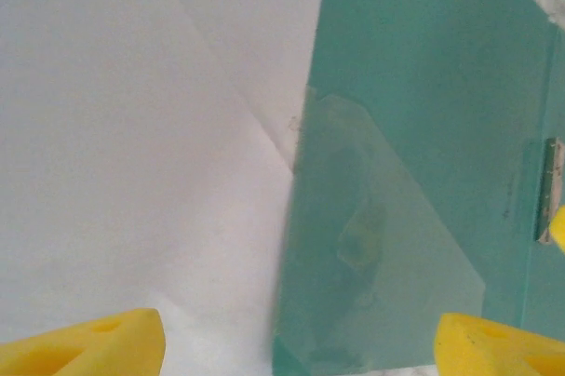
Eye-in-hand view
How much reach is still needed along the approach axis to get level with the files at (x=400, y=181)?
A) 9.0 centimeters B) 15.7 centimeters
B
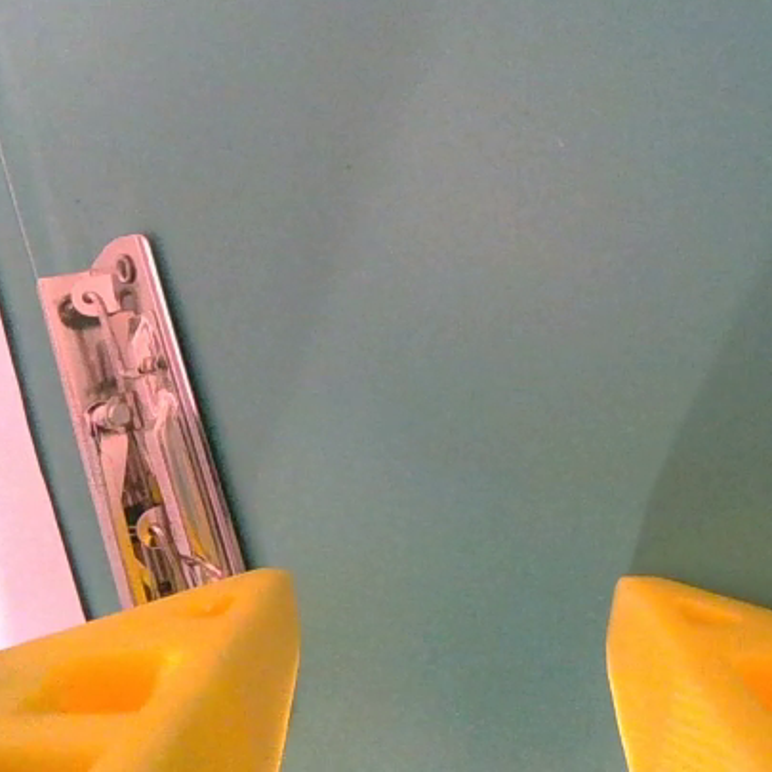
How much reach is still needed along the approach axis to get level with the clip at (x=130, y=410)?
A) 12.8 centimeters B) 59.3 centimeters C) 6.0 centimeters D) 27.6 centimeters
C
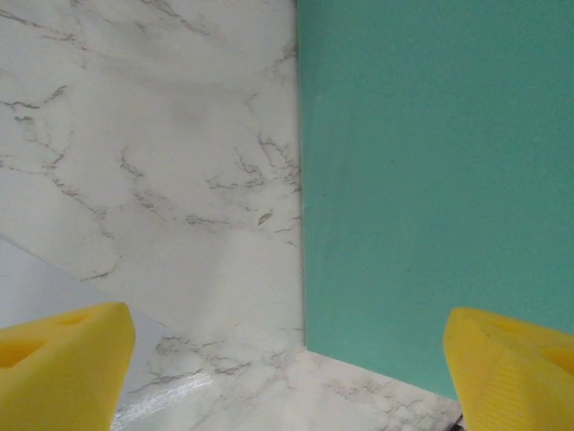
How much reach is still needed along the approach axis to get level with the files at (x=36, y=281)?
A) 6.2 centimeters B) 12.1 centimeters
A
